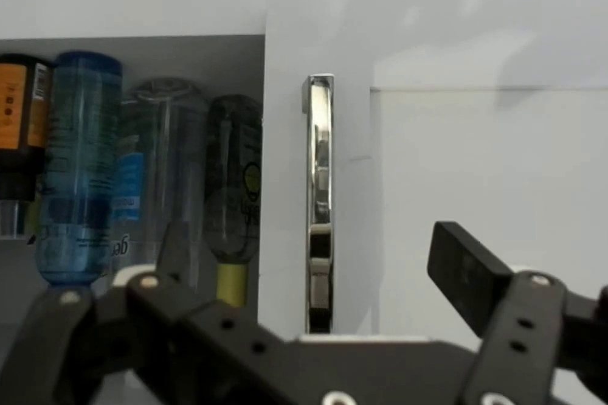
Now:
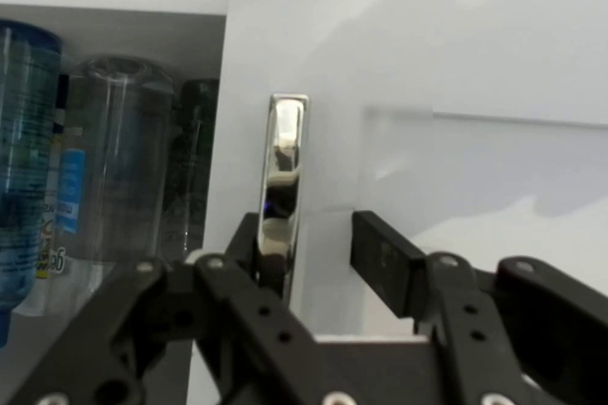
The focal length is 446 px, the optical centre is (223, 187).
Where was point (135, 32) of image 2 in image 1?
[186, 55]
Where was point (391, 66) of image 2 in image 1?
[386, 60]
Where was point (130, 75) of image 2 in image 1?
[173, 93]
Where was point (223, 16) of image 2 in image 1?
[260, 34]
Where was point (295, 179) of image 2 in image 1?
moved
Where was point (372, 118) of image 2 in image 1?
[376, 97]
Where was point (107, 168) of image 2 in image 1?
[159, 168]
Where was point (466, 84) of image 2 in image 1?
[440, 69]
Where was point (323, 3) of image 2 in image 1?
[334, 20]
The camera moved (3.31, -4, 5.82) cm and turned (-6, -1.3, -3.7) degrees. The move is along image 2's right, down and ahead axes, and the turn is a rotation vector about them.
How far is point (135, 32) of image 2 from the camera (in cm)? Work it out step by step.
In image 1: (186, 55)
Lens distortion: small
Without the rotation = (186, 55) rotated by (6, 1.3, 3.7) degrees = (205, 1)
Parallax in x = 205 - 135 = 70 px
Pixels from centre = 205 - 223 = -18 px
Depth = (focal length * move right - pixels from centre * move ahead) / parallax = (446 * 3.31 - (-18) * 5.82) / 70 = (1476.26 - (-104.76)) / 70 = 1581.02 / 70 = 22.6 cm
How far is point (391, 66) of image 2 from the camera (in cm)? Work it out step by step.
In image 1: (386, 60)
Lens distortion: small
Without the rotation = (386, 60) rotated by (6, 1.3, 3.7) degrees = (413, 18)
Parallax in y = 18 - 66 = -48 px
Pixels from centre = 18 - 187 = -169 px
Depth = (focal length * move down - pixels from centre * move ahead) / parallax = (446 * (-4) - (-169) * 5.82) / (-48) = (-1784 - (-983.58)) / (-48) = -800.42 / (-48) = 16.7 cm
